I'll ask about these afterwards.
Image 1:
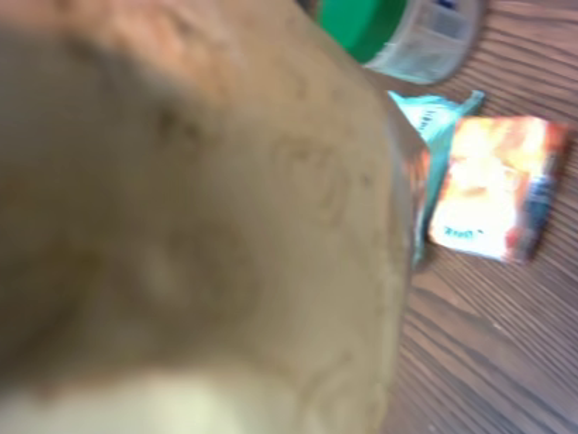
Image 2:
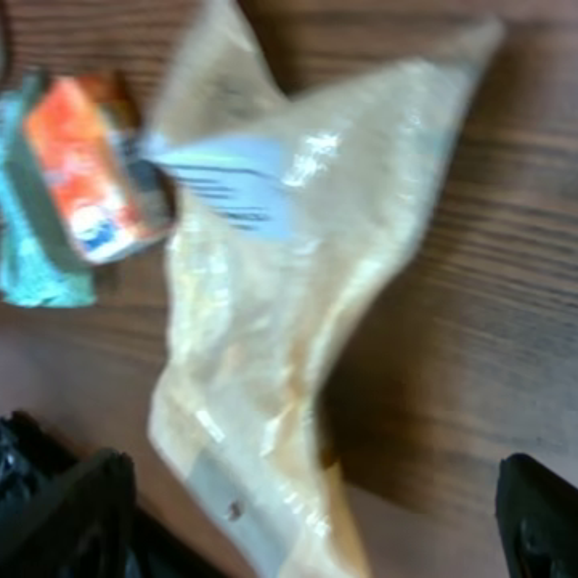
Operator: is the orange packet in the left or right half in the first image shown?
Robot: right
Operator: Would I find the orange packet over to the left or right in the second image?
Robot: left
